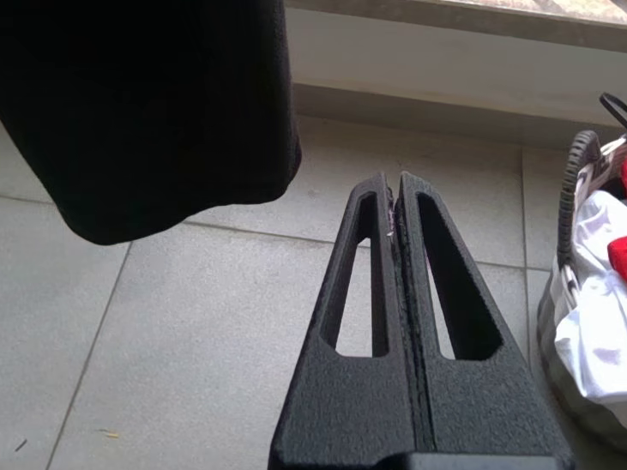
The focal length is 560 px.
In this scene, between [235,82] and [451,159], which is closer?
[235,82]

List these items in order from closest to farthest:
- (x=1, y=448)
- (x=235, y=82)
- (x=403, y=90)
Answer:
1. (x=235, y=82)
2. (x=1, y=448)
3. (x=403, y=90)

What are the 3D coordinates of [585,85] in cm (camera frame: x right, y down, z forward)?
(40.7, -22.5, 80.7)

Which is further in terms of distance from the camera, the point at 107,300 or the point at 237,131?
the point at 107,300

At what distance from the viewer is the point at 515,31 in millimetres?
736

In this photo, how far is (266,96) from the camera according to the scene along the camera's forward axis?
0.740 feet

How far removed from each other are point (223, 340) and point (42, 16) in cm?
64.6

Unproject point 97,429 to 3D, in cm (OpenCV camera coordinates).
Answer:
(-27.6, 24.7, 73.2)

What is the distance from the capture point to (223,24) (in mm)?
188

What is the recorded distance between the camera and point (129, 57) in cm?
19.4

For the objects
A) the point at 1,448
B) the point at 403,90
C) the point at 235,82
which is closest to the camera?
the point at 235,82

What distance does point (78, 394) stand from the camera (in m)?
0.75

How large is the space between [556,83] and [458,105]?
0.15 meters

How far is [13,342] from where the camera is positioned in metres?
0.79

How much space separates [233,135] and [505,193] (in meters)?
0.75

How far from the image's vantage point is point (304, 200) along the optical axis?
0.90 metres

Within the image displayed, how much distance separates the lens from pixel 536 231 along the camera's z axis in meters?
0.87

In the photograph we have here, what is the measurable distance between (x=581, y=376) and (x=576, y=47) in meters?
0.51

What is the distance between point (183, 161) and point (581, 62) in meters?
0.71

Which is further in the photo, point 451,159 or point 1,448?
point 451,159

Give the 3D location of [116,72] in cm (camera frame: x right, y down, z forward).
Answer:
(-7.0, -5.8, 19.8)

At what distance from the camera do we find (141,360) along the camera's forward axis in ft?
2.54

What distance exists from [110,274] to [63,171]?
2.032 ft
